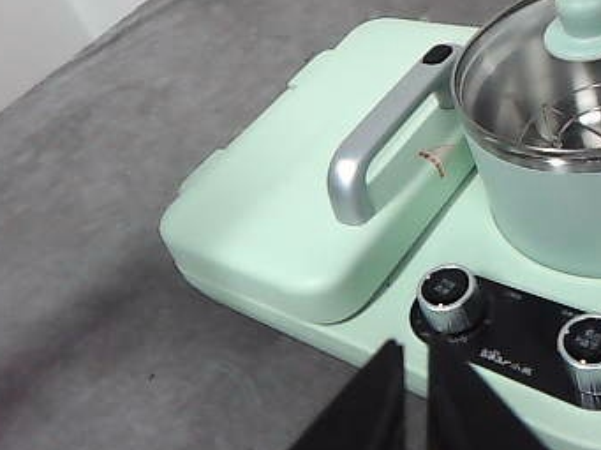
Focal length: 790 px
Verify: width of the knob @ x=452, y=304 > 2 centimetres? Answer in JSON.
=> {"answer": true}
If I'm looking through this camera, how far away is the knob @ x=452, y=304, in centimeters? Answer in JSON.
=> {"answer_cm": 41.4}
